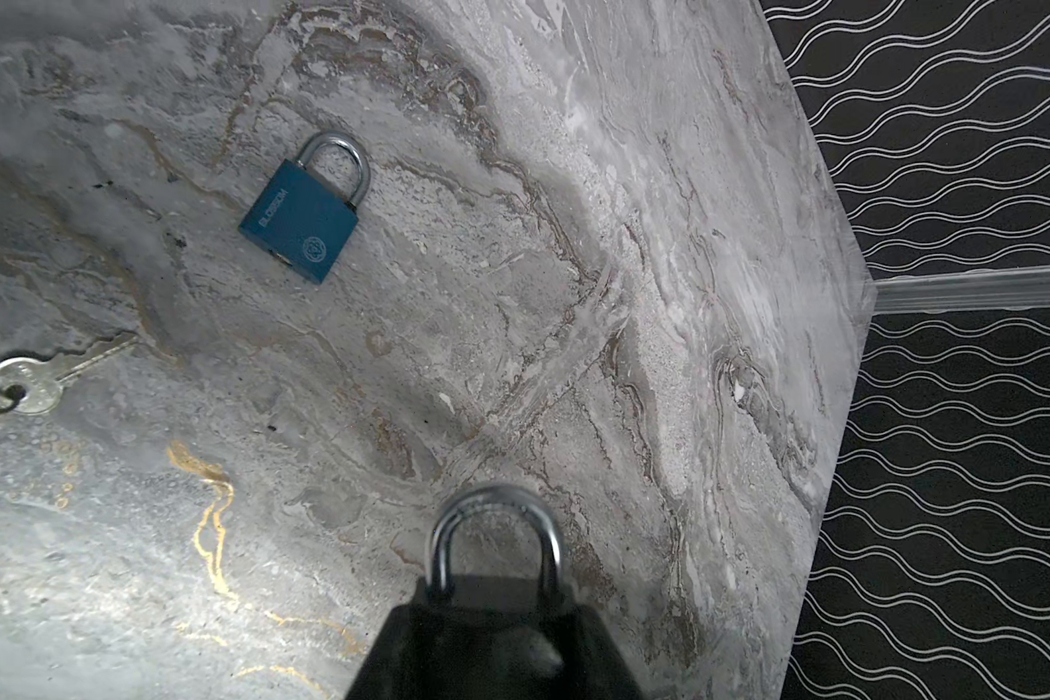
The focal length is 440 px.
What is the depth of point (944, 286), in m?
0.646
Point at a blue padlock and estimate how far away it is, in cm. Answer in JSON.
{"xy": [297, 222], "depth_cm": 18.9}
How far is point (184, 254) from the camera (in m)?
0.178
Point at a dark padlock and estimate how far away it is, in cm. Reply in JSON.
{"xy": [491, 625], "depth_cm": 8.0}
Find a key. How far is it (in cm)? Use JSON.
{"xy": [41, 376], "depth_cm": 15.5}
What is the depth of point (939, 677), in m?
0.486
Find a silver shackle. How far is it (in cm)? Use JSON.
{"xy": [337, 139], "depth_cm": 20.1}
